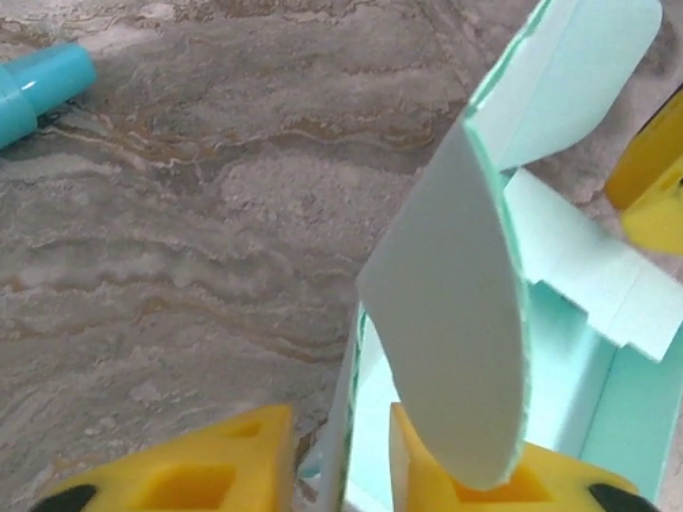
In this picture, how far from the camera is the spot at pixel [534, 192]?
Approximately 24.0 cm.

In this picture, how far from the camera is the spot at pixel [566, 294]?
Approximately 23.1 cm.

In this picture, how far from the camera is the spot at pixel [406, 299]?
Approximately 7.2 cm.

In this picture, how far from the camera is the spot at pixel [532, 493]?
Approximately 6.4 cm.

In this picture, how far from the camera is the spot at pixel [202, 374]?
Approximately 20.6 cm.

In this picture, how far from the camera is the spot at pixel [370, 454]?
Approximately 20.9 cm.

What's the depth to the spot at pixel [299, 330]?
Approximately 22.5 cm.

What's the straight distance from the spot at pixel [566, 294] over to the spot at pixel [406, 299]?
Approximately 18.3 cm.

